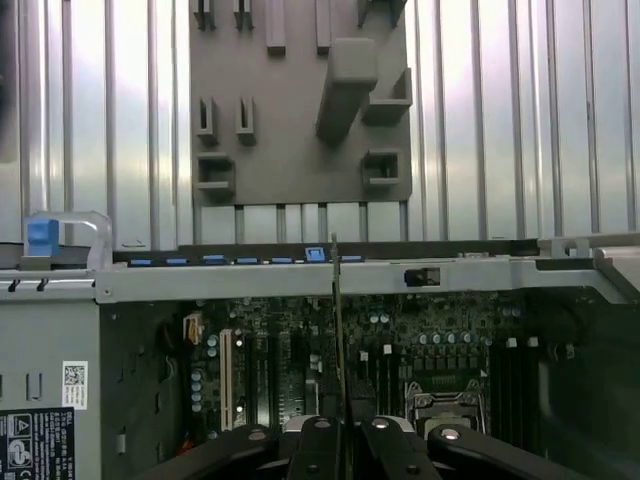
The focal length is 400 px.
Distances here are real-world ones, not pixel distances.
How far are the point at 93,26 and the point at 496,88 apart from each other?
395mm

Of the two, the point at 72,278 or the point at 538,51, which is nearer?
the point at 72,278

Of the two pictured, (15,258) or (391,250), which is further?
(391,250)

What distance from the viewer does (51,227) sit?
211 mm

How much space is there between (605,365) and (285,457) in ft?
0.967

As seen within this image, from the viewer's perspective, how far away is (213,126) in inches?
13.87

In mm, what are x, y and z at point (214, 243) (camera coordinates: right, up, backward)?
(-97, 2, -372)

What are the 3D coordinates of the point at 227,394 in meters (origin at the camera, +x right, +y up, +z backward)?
(-0.078, -0.128, -0.340)

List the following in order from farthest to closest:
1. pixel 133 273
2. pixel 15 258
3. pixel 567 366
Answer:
pixel 567 366, pixel 15 258, pixel 133 273

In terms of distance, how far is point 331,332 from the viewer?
359 mm

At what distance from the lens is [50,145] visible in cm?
36.5

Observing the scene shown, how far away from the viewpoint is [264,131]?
37.1 cm

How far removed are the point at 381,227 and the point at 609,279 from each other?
0.623 ft

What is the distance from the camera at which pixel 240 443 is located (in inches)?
4.01

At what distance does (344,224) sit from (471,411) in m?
0.208

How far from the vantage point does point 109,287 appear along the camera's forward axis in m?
0.203

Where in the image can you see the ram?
(335, 320)

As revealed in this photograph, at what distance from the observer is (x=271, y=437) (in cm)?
10.5
